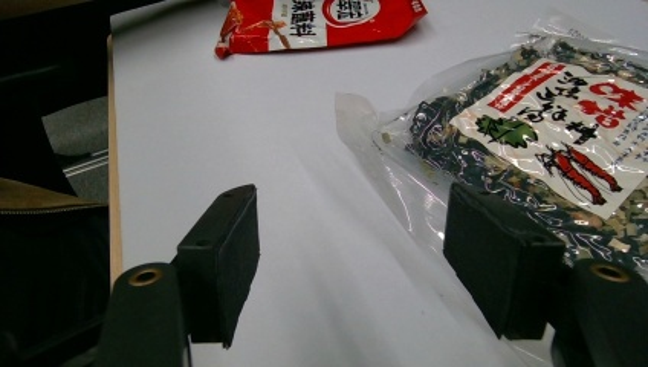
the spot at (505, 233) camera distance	7.3 centimetres
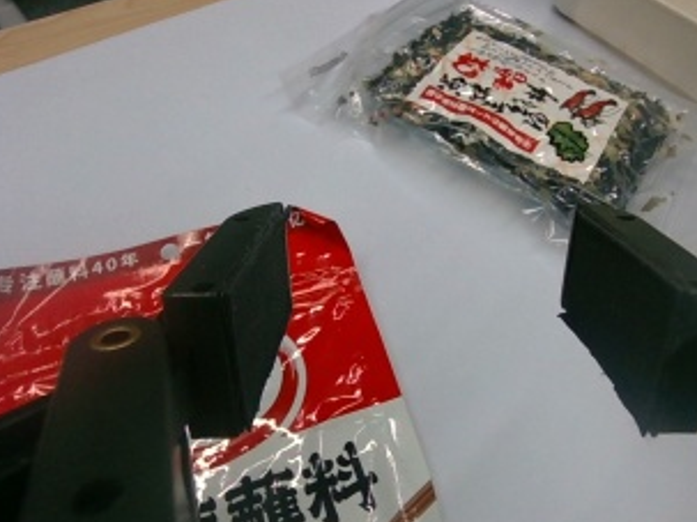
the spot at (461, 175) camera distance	29.1 centimetres
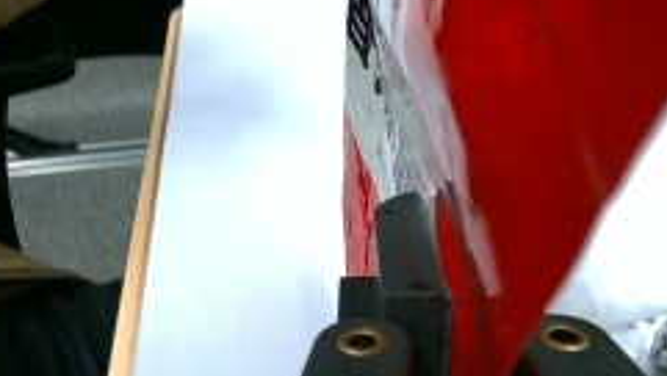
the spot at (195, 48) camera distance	42.5 centimetres
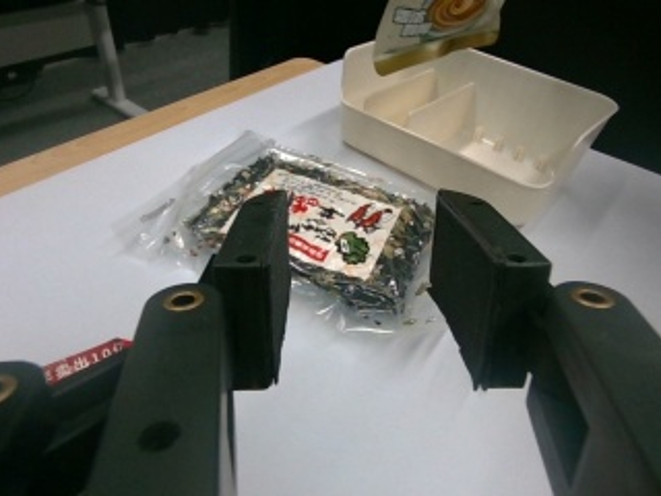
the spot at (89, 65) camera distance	205.2 centimetres
